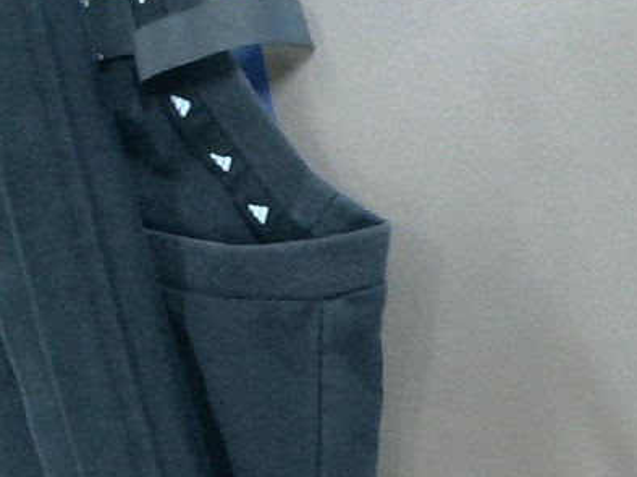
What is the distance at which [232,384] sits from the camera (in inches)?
7.81

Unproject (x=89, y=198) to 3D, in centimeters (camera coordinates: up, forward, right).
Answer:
(1.1, 20.5, -6.4)

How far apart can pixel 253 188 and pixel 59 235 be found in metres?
0.056

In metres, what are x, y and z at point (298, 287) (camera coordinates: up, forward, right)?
(-0.013, 0.198, -0.005)

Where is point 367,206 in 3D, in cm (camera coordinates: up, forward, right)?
(0.9, 21.1, 1.4)

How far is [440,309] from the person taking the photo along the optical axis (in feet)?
0.673

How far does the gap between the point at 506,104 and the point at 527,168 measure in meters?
0.019

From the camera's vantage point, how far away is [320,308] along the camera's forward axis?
0.647 ft

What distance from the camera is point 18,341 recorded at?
20.2 centimetres

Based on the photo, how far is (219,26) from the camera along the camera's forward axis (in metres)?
0.210

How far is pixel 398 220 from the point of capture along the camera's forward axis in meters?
0.209

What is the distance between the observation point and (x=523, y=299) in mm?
205

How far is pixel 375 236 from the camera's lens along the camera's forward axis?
196 millimetres

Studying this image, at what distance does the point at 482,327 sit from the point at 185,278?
8.1cm

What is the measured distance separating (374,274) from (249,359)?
0.132 feet

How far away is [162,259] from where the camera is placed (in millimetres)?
205

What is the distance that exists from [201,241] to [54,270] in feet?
0.136

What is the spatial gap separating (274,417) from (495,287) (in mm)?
69
